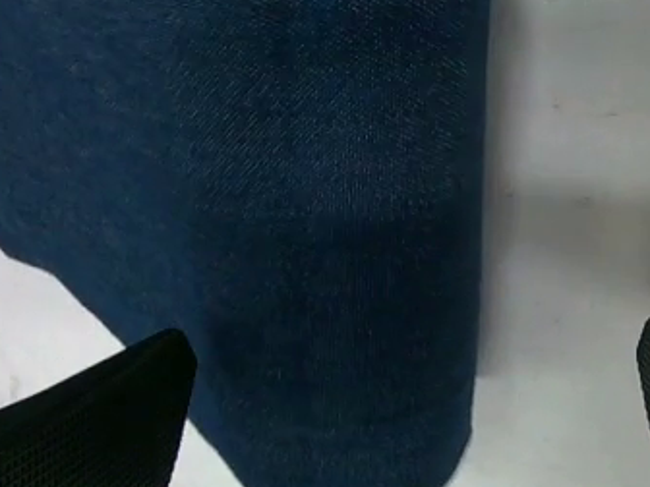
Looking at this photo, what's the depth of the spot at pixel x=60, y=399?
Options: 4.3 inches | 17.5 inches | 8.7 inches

4.3 inches

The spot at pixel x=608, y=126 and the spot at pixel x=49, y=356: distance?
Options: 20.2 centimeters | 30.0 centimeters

30.0 centimeters

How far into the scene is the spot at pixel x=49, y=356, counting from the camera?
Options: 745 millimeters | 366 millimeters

366 millimeters

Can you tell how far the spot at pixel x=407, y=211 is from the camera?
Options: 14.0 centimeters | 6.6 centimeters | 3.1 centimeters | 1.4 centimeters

14.0 centimeters

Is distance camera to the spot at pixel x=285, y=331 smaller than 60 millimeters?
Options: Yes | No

No

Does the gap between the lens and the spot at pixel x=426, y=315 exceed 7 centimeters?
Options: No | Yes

Yes

